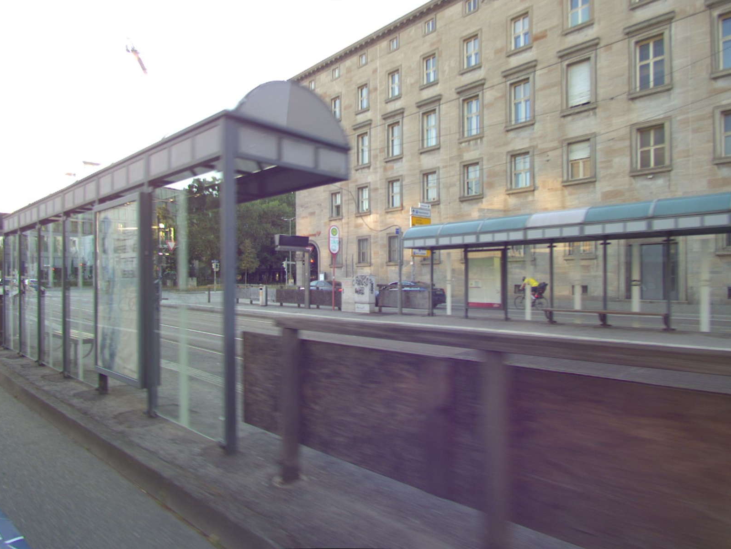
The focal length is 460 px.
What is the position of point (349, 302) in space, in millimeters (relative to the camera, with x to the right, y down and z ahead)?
(-672, 1092, 18555)

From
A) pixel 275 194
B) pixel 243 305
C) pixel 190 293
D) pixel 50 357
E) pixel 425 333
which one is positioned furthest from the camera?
pixel 425 333

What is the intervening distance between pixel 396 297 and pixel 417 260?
54.5 feet

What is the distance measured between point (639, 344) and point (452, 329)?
4316 millimetres

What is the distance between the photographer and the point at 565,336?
35.0ft

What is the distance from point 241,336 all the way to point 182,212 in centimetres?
902

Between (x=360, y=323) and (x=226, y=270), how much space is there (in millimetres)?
11573

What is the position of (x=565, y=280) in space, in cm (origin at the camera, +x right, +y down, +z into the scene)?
(1123, 32, 2639)

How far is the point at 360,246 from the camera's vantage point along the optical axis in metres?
38.0

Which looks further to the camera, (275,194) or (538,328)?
(538,328)

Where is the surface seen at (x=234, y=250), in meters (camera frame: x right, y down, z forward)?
(-0.96, -0.17, 3.30)

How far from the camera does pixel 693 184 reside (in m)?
22.4

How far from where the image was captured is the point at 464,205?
101ft

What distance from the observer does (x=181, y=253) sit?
3.86 metres

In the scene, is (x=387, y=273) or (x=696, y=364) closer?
(x=696, y=364)

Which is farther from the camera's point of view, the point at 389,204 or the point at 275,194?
the point at 389,204

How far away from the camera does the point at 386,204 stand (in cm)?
3575

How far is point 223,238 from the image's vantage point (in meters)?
3.33

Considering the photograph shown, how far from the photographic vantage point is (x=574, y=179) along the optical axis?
26294 mm

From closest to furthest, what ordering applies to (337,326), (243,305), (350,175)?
1. (243,305)
2. (350,175)
3. (337,326)

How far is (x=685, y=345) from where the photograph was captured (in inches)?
360

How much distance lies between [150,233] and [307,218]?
38886 millimetres

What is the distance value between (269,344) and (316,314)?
7.30 metres
